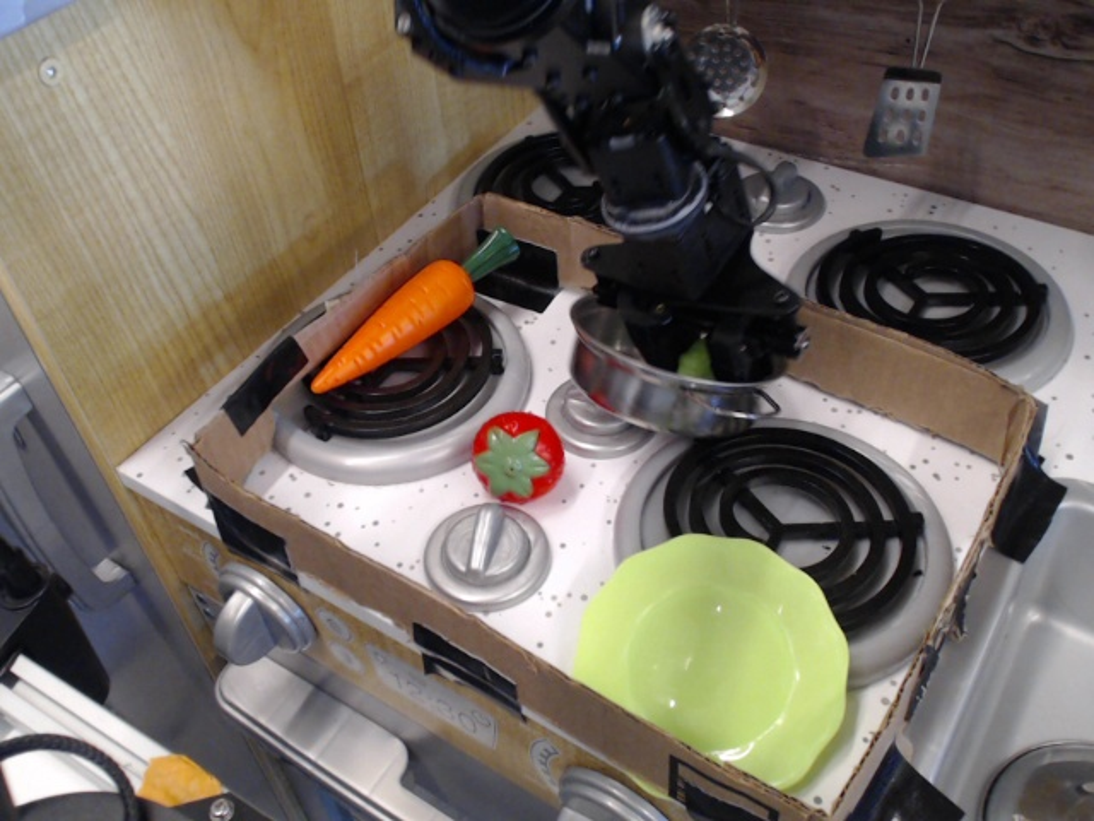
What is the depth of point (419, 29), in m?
0.283
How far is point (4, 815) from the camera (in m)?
0.189
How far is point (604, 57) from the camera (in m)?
0.299
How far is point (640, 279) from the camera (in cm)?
42.6
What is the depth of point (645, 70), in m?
0.315
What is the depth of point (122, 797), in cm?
27.0
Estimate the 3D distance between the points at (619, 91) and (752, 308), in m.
0.106
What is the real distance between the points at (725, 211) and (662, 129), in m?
0.061
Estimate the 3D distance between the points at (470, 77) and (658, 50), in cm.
6.0
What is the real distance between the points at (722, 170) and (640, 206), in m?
0.038
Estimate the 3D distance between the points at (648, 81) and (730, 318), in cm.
12.6
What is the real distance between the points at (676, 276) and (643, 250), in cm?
1.6
